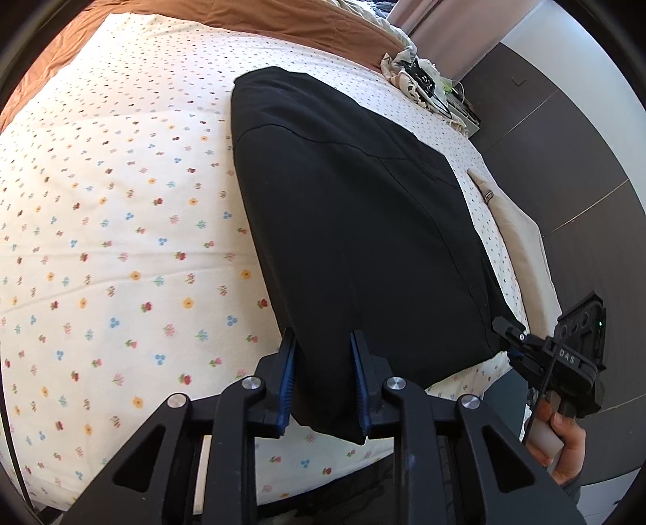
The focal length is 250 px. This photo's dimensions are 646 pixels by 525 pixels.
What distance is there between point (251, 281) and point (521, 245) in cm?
55.9

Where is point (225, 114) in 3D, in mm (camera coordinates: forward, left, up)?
(259, 123, 205)

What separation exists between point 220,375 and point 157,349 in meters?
0.048

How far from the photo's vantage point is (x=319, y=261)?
0.460ft

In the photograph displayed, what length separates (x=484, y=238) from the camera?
401 mm

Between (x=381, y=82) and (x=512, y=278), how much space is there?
2.045 feet

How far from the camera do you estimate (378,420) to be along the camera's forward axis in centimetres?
6.6

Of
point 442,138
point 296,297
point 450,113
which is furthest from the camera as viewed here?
point 450,113

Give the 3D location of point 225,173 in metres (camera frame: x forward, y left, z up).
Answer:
(0.220, 0.094, 0.098)

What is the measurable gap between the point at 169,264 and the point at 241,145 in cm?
10.8

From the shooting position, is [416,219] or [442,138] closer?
[416,219]

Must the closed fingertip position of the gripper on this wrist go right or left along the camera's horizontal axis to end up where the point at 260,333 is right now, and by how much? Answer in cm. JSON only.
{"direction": "left", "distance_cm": 4.4}

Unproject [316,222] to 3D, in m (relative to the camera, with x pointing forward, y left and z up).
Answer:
(0.154, 0.003, 0.031)

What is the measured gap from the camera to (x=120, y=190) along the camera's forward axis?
0.165 metres

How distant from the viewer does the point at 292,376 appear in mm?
92

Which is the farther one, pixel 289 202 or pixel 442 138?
pixel 442 138

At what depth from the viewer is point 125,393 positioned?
0.375 feet

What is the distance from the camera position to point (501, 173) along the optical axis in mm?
1283

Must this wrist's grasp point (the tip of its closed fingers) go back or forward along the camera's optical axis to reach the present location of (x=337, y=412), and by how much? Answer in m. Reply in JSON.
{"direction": "back", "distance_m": 0.025}

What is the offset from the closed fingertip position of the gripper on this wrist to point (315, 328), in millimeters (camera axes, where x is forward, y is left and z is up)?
(-14, 2, 8)

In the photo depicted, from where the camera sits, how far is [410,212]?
0.819 ft

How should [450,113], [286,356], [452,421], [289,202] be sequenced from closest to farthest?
[452,421] → [286,356] → [289,202] → [450,113]

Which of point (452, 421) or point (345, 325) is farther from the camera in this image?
point (345, 325)

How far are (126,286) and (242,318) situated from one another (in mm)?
96

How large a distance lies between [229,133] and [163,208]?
131 millimetres

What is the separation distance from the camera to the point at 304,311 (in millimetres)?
120

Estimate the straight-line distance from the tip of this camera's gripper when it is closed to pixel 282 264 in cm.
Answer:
4.4
